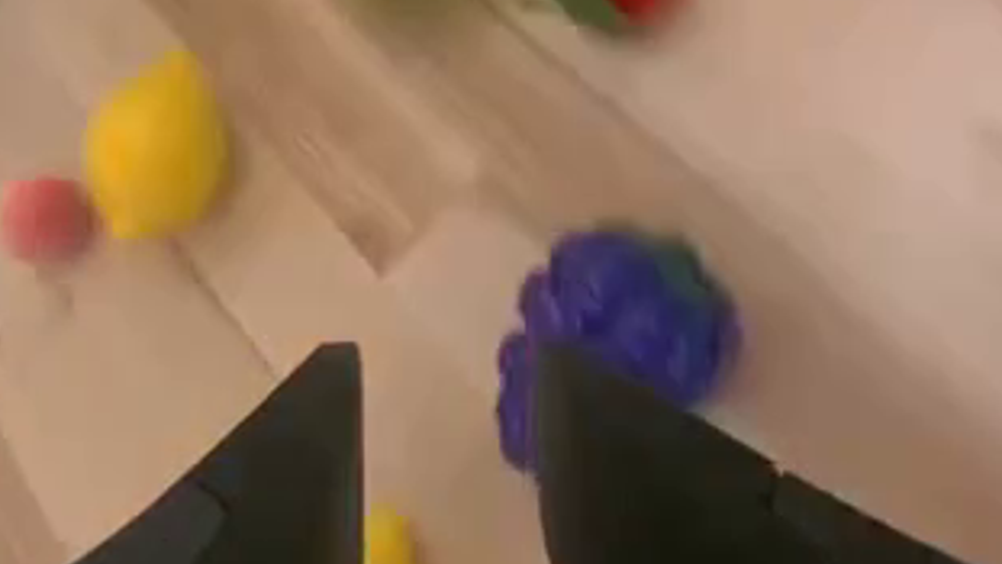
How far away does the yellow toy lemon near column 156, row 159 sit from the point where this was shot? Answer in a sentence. The depth is 30.7cm.
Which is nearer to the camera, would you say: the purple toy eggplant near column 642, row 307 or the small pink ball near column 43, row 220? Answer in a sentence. I'd say the purple toy eggplant.
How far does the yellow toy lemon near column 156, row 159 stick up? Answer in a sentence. I'd say 3.8cm.
